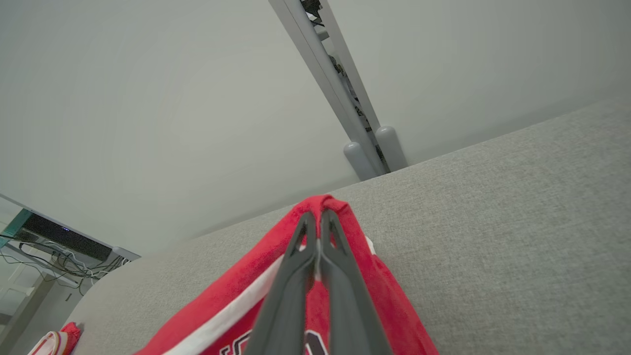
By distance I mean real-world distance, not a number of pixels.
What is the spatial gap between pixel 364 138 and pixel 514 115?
0.894ft

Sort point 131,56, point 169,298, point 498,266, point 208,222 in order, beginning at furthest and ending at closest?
point 208,222, point 131,56, point 169,298, point 498,266

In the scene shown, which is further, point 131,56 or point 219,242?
point 131,56

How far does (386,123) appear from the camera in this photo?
0.464 metres

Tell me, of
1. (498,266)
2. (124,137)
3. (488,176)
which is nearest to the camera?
(498,266)

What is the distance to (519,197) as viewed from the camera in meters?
0.164

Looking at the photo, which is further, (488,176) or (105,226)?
(105,226)

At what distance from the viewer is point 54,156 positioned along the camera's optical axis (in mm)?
560

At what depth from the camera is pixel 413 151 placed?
0.508 meters

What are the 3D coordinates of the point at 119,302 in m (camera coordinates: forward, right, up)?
(0.333, -0.274, -0.179)

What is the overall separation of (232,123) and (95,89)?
0.844 ft

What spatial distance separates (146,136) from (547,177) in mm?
628

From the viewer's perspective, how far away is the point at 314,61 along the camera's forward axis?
0.387 metres

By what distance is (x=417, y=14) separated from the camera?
1.089ft

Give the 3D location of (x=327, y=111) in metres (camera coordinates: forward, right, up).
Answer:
(0.446, 0.025, 0.120)

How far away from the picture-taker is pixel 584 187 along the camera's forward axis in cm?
14.7

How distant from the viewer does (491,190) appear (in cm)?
17.9

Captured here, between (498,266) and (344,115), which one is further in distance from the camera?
(344,115)

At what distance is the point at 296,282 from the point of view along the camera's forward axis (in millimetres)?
67

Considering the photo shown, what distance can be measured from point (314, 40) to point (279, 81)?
87 millimetres

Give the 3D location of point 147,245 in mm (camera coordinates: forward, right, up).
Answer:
(856, -594, -247)

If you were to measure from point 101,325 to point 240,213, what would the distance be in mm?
393

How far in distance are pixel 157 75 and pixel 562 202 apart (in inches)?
21.19
